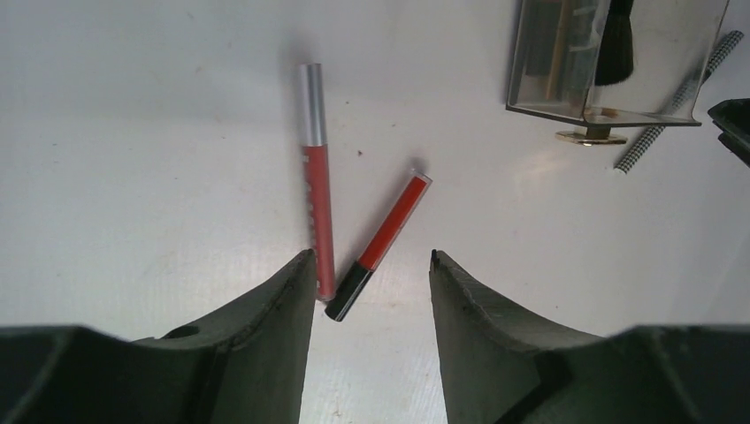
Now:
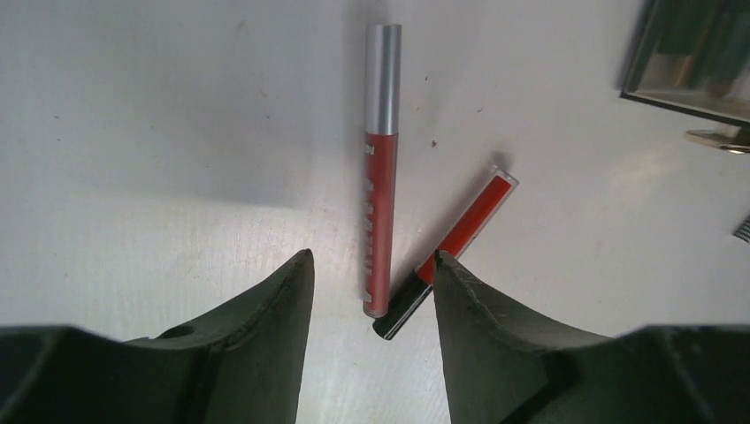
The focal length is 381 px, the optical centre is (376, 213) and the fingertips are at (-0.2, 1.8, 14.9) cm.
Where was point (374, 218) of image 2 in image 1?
[315, 215]
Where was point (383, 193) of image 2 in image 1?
[320, 194]
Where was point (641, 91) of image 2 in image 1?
[520, 104]
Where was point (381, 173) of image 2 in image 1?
[317, 177]
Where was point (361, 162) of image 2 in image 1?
[299, 169]
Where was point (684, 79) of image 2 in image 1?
[552, 94]
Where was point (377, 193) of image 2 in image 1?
[315, 193]
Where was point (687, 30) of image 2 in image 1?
[544, 58]
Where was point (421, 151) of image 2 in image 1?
[349, 159]
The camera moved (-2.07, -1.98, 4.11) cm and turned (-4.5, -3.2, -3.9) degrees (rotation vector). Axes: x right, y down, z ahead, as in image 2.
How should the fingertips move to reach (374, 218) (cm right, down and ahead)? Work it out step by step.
Match in image 1: (315, 215)
Lens distortion: small
Corrected for the turn = (315, 215) rotated by (4.5, 3.2, 3.9) degrees = (338, 182)
Shift in x = 338 − 374 = -36 px
Pixels from centre = 338 − 376 = -38 px
Depth = (focal length × move right − pixels from centre × move ahead) / shift = (381 × (-2.07) − (-38) × 4.11) / (-36) = (-788.67 − (-156.18)) / (-36) = -632.49 / (-36) = 17.6 cm
Right of the camera = (x − centre x) × depth / focal length = (374 − 376) × 17.6 / 381 = -0.1 cm
Down from the camera = (y − centre y) × depth / focal length = (218 − 213) × 17.6 / 381 = 0.2 cm
From the fingertips = (right, down, depth) − fingertips = (-0.1, 0.2, 17.6) − (-0.2, 1.8, 14.9) = (0.1, -1.6, 2.7) cm
Between the fingers? no
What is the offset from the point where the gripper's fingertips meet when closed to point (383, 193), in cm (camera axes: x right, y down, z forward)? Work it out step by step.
Match in image 1: (320, 194)
Lens distortion: small
Corrected for the turn = (320, 194) rotated by (4.5, 3.2, 3.9) degrees = (344, 161)
Shift in x = 344 − 383 = -39 px
Pixels from centre = 344 − 376 = -32 px
Depth = (focal length × move right − pixels from centre × move ahead) / shift = (381 × (-2.07) − (-32) × 4.11) / (-39) = (-788.67 − (-131.52)) / (-39) = -657.15 / (-39) = 16.8 cm
Right of the camera = (x − centre x) × depth / focal length = (383 − 376) × 16.8 / 381 = 0.3 cm
Down from the camera = (y − centre y) × depth / focal length = (193 − 213) × 16.8 / 381 = -0.9 cm
From the fingertips = (right, down, depth) − fingertips = (0.3, -0.9, 16.8) − (-0.2, 1.8, 14.9) = (0.5, -2.7, 1.9) cm
Between the fingers? no
